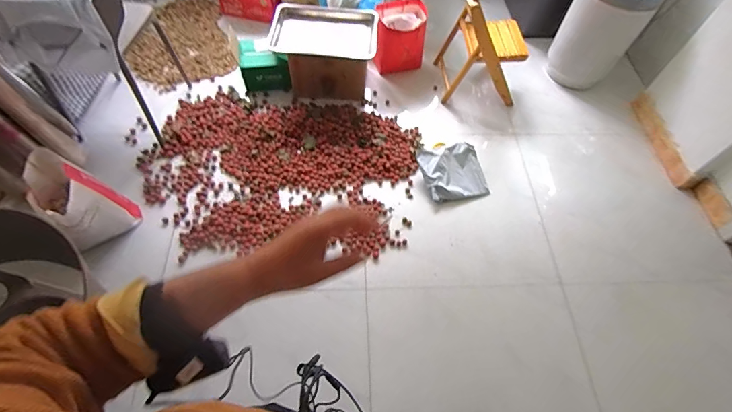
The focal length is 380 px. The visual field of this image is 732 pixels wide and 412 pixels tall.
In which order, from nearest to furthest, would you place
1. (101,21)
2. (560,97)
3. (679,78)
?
(101,21)
(679,78)
(560,97)

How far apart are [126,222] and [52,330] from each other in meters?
1.285

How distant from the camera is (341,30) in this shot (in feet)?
5.884

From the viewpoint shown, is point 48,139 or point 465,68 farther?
point 465,68

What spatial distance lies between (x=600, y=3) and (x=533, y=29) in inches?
19.41

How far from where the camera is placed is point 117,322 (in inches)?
12.82

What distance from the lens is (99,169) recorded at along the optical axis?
1713 mm

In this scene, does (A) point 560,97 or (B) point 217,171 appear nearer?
(B) point 217,171

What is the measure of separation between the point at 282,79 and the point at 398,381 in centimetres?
145.4

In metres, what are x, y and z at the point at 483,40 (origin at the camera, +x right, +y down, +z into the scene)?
(0.528, -0.743, 1.725)

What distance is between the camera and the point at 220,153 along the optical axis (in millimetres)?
1748

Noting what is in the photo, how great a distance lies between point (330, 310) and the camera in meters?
1.461

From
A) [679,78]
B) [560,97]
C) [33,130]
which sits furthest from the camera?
[560,97]

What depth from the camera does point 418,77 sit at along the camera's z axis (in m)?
2.072

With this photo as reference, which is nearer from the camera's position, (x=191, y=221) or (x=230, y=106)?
(x=191, y=221)

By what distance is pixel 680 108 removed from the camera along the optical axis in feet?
5.599

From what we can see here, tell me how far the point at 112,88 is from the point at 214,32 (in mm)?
610

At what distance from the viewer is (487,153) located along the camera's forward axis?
187.7cm

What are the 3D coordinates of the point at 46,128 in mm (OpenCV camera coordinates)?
(-1225, -295, 1468)

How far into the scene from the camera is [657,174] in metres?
1.755

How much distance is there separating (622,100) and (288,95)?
1809 millimetres

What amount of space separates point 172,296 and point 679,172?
84.29 inches

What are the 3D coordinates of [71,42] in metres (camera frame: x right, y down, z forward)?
(-0.993, -0.553, 1.294)
